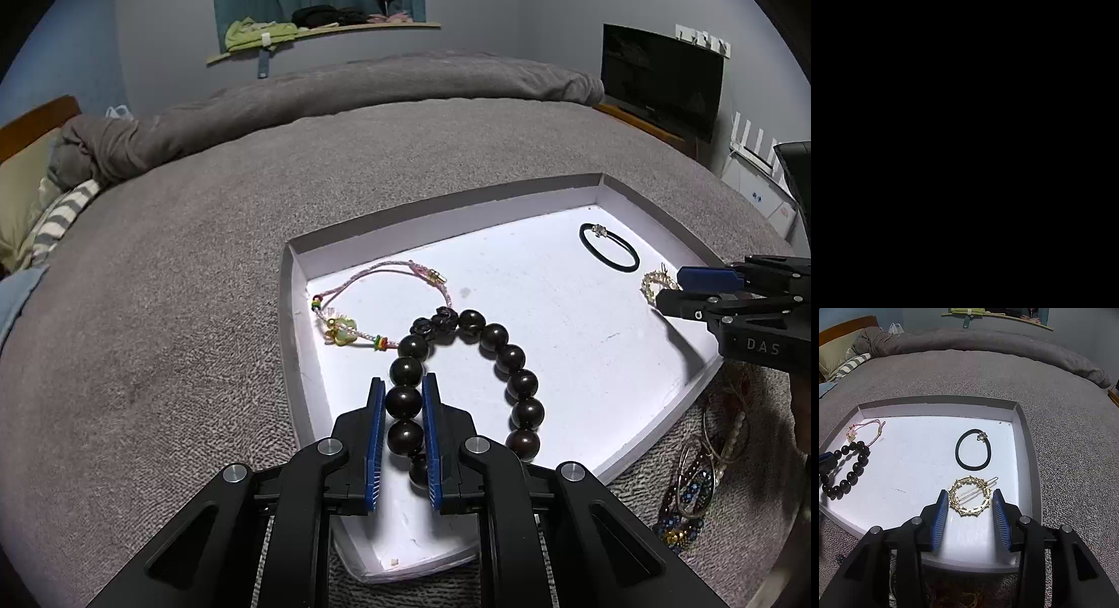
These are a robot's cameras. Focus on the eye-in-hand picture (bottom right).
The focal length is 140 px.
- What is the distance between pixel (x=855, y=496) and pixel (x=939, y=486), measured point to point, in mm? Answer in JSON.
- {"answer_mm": 109}
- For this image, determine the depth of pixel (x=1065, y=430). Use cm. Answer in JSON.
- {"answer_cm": 19.9}
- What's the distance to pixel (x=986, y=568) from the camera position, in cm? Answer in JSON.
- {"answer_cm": 8.6}
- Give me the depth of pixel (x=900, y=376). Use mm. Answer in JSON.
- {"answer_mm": 357}
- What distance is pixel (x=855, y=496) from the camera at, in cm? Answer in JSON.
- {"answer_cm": 12.5}
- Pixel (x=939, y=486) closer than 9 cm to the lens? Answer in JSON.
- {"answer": false}
